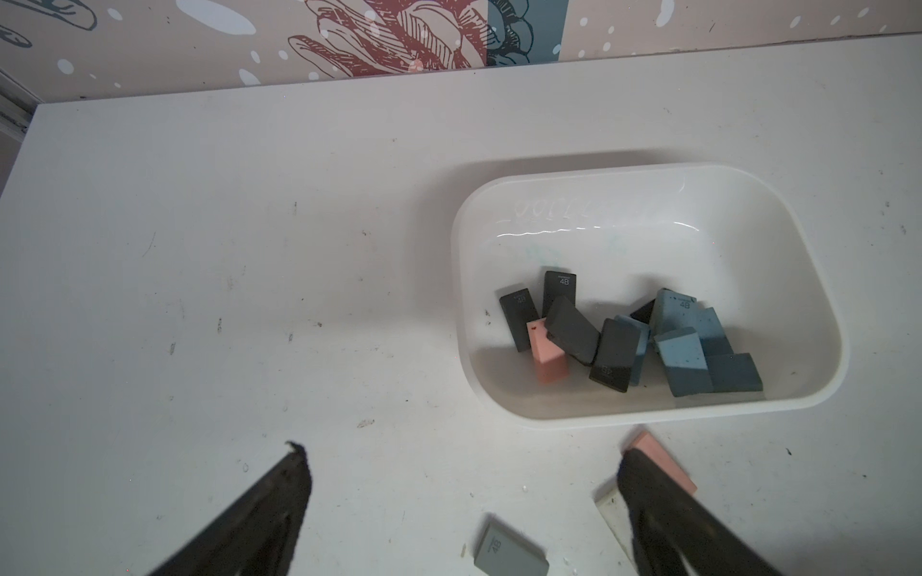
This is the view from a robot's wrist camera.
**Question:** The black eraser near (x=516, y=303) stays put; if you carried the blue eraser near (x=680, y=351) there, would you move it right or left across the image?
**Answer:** left

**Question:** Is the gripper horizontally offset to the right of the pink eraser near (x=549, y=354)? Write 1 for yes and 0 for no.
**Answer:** 0

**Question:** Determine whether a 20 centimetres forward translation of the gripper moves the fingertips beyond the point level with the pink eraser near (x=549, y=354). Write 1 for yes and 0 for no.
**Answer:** 1

